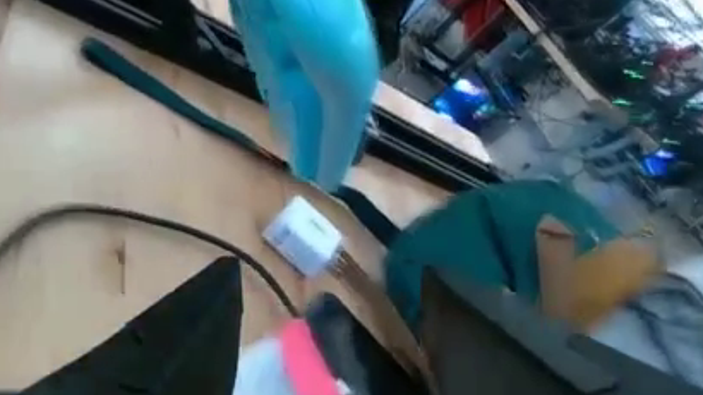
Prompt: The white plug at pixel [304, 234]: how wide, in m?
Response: It's about 0.04 metres across.

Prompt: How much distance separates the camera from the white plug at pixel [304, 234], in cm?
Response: 36 centimetres from the camera.

